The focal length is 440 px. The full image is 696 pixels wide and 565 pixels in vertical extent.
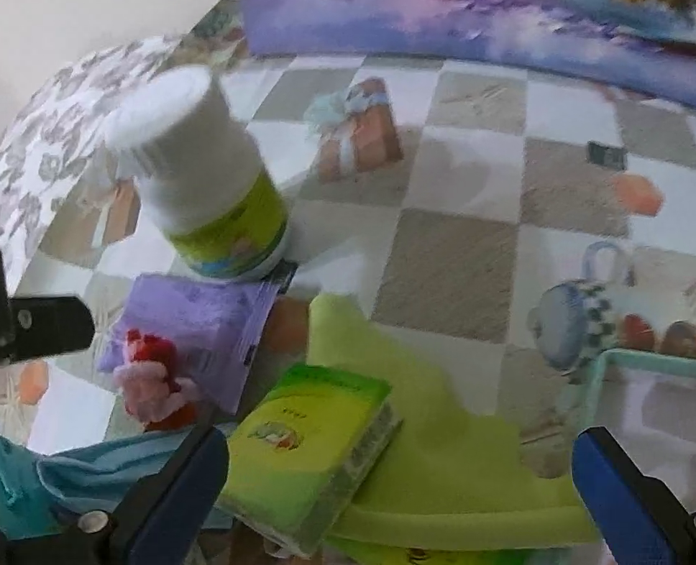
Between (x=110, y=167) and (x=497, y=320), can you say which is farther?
(x=110, y=167)

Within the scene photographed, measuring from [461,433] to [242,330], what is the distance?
0.105 m

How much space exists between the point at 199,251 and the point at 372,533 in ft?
0.449

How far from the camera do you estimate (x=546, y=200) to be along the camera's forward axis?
218 mm

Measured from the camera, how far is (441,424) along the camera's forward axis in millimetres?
159

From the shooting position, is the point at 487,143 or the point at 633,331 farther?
the point at 487,143

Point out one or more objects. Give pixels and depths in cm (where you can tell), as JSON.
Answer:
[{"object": "lime green cloth", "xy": [445, 442], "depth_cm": 15.4}, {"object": "green tissue pack", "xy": [308, 456], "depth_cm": 12.9}, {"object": "mint-rimmed tray", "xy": [604, 371]}]

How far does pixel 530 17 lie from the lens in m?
0.250

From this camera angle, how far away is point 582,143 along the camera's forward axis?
23.4 cm

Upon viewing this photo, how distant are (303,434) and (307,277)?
0.100 metres

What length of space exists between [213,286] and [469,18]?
0.250 meters

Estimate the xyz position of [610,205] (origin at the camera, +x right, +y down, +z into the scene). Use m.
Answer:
(0.142, -0.044, 0.208)

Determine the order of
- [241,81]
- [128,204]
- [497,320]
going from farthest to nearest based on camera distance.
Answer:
[241,81] → [128,204] → [497,320]

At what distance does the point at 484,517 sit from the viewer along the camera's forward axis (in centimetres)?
11.7

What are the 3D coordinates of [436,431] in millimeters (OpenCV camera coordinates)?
(32, 56, 157)

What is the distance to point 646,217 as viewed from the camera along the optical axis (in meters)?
0.200

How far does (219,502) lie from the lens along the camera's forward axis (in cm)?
12.5

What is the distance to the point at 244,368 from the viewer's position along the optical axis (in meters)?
0.186
